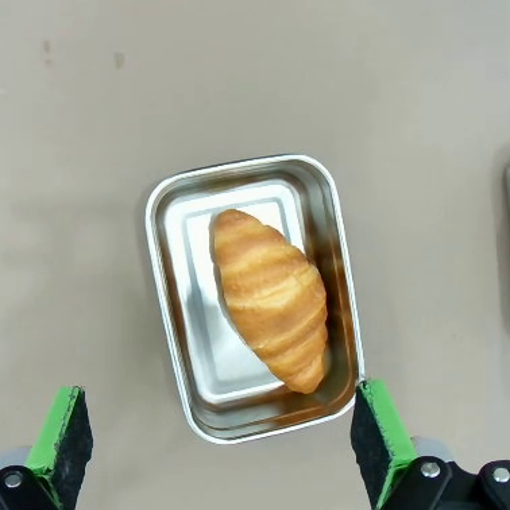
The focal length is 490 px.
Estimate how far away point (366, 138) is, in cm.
36.8
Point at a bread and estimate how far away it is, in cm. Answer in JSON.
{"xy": [273, 288], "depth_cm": 32.0}
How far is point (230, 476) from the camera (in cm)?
38.1
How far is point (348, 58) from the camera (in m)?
0.362
